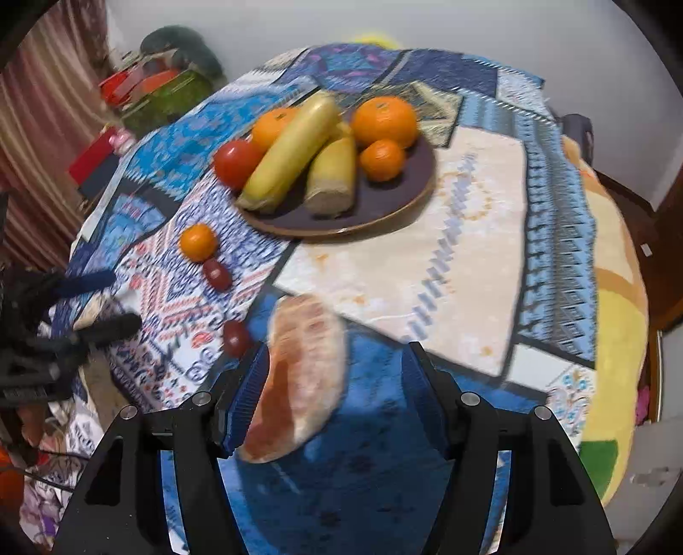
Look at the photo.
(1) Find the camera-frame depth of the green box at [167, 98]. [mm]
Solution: It's about 937 mm away.
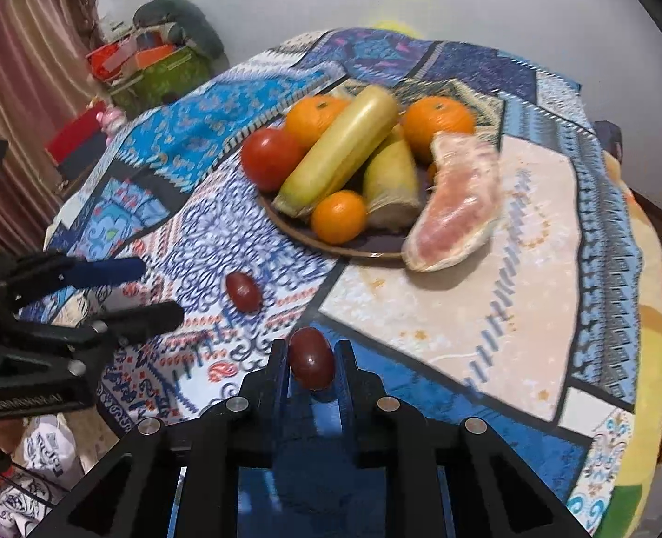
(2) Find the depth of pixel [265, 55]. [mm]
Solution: It's about 435 mm away.
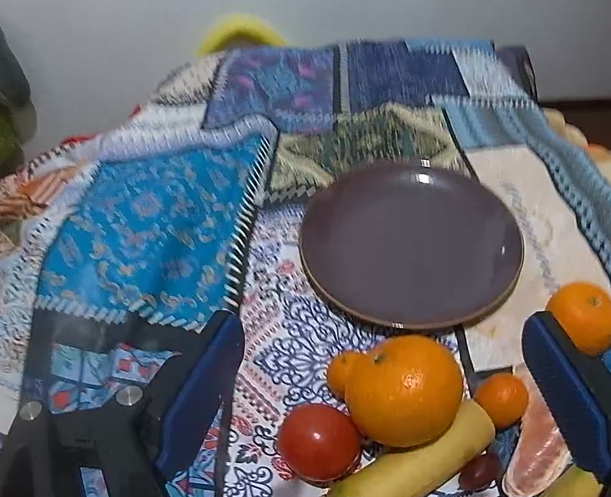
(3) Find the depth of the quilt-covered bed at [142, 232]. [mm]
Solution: It's about 350 mm away.
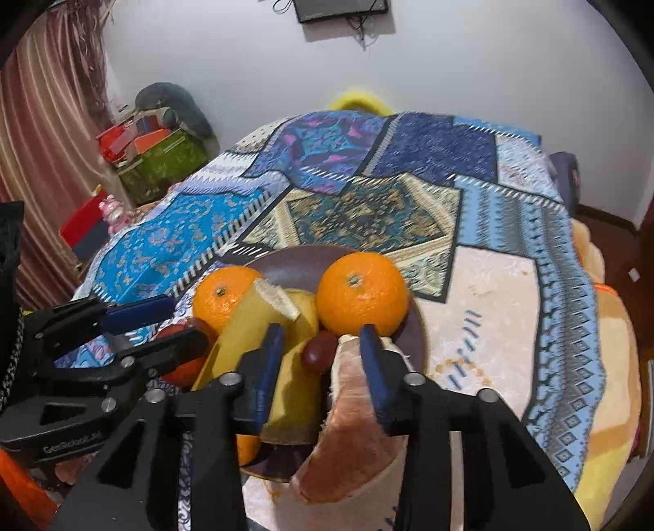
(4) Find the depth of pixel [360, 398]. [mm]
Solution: It's about 113 mm away.
